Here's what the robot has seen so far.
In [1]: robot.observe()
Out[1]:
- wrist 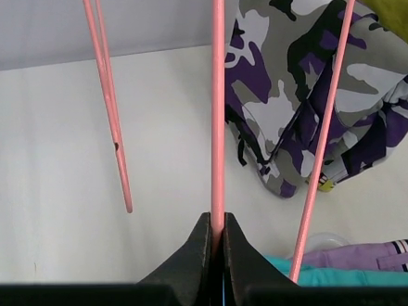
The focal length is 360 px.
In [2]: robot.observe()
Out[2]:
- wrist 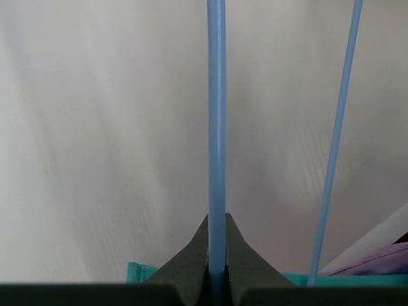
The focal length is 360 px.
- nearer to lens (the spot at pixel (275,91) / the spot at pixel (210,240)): The spot at pixel (210,240)
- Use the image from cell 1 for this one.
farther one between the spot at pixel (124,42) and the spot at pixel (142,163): The spot at pixel (124,42)
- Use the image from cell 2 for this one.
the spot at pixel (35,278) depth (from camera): 32 cm
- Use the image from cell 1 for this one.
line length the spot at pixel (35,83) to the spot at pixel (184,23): 30 cm
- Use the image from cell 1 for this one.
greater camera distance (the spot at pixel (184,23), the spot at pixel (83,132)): The spot at pixel (184,23)
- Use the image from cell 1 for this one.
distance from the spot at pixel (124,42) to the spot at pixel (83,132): 21 cm
